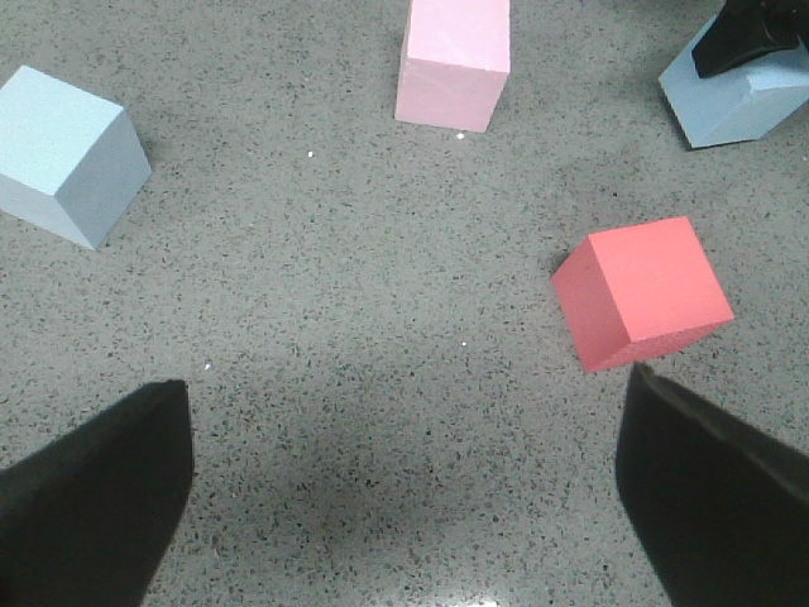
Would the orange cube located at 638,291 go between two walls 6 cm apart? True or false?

false

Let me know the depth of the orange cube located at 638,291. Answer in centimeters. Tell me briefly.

About 32.0 cm.

